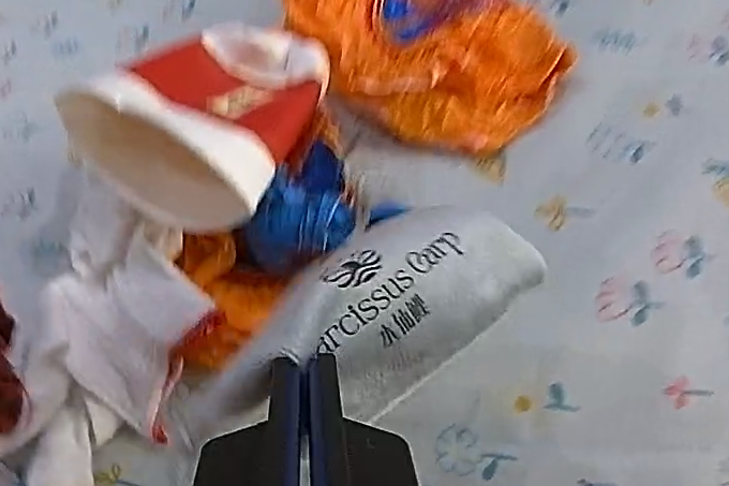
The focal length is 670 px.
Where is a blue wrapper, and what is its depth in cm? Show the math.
Location: (303, 215)
Edges: (246, 256), (344, 180)
Size in the image = √((344 - 246)² + (256 - 180)²) = 124 px
Actual size ≈ 4.7 cm
Depth = focal length × actual size / size in the image = 670 × 4.7 / 124 = 25.4 cm
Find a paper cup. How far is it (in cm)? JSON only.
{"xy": [186, 150], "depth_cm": 20.6}
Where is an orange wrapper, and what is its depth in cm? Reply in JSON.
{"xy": [432, 64], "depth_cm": 25.5}
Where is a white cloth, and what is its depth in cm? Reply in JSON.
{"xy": [110, 333], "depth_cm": 21.8}
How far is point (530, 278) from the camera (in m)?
0.148
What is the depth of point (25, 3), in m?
0.399
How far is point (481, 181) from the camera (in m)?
0.251
